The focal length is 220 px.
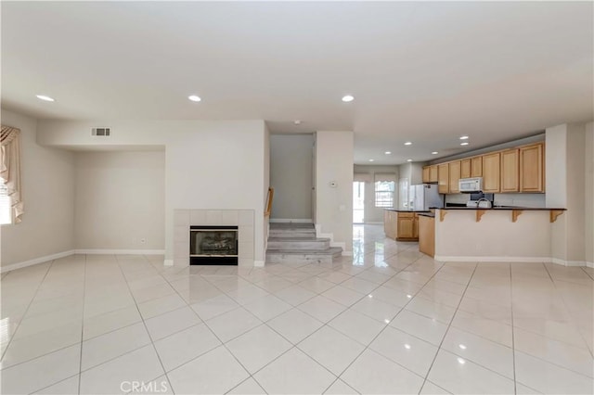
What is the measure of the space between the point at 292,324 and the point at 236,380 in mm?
790

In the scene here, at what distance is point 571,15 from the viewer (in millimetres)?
1705

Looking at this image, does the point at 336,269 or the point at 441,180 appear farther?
the point at 441,180

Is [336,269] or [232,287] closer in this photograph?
[232,287]

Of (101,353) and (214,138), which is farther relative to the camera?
(214,138)

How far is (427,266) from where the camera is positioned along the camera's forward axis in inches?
166

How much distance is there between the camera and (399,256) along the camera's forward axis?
16.2 ft

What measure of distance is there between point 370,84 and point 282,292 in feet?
9.57

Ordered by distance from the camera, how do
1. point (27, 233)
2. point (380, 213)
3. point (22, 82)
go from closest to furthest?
point (22, 82)
point (27, 233)
point (380, 213)

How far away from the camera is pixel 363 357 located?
70.7 inches

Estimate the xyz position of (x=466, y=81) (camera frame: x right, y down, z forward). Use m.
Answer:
(2.01, -1.38, 2.66)

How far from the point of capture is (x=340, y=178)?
4938 mm

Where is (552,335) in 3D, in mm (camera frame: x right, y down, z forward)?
(2377, 1281, 2090)

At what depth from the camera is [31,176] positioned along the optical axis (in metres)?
4.06

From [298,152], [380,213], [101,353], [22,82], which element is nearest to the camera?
[101,353]

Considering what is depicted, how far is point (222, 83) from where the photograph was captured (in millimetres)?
2805

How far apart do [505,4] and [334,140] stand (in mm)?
3394

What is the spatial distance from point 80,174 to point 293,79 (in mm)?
5161

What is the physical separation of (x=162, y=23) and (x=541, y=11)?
114 inches

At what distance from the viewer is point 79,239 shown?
484 centimetres

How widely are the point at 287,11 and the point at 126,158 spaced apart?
189 inches

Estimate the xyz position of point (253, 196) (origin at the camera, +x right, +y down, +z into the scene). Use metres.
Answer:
(-0.81, -0.03, 4.20)

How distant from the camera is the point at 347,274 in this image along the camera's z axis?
3.76 metres
